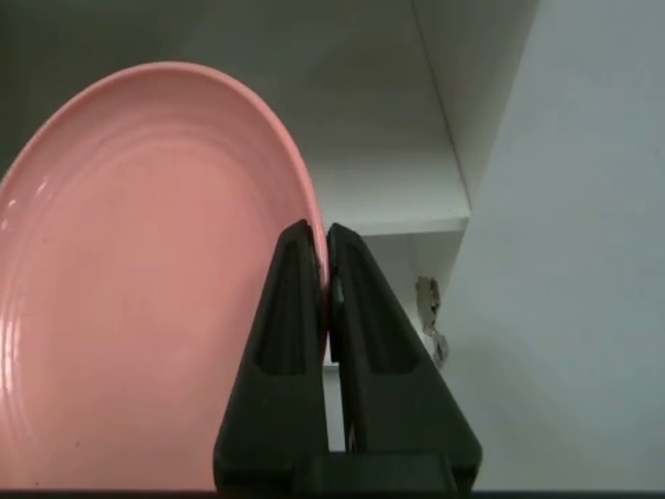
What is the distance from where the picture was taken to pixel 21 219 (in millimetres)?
170

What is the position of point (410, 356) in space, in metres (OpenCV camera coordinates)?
(0.014, 0.019, 0.082)

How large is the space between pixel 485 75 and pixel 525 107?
0.06m

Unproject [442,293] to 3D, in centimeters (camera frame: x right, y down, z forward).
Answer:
(11.2, 4.6, 48.2)

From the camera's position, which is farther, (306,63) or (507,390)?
(306,63)

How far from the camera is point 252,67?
0.49 meters

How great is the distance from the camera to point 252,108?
0.13 m

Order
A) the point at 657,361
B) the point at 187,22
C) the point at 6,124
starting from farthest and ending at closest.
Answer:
the point at 187,22, the point at 6,124, the point at 657,361

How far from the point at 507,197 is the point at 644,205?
0.373 ft

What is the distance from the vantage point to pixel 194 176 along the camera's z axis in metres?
0.15

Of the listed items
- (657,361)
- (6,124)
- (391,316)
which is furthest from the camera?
(6,124)

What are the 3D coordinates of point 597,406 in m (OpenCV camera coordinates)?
(0.129, 0.077, 0.232)

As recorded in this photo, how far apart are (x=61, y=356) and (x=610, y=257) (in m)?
0.23

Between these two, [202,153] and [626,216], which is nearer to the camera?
[202,153]

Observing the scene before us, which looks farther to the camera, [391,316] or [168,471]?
[168,471]

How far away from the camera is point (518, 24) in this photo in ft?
0.85

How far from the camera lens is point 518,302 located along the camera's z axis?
30.2 cm

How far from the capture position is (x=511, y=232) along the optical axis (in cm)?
29.7

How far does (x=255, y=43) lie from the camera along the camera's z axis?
1.715 ft

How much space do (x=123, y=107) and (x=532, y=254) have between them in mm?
232

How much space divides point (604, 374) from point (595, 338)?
0.02m

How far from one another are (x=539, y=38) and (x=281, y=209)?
0.611 ft

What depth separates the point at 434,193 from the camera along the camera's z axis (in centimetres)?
37.2
